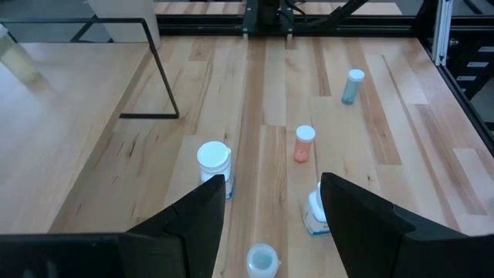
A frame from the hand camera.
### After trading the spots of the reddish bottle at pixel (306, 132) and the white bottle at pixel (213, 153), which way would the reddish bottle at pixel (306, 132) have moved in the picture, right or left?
left

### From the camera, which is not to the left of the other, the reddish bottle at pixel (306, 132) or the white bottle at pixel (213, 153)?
the reddish bottle

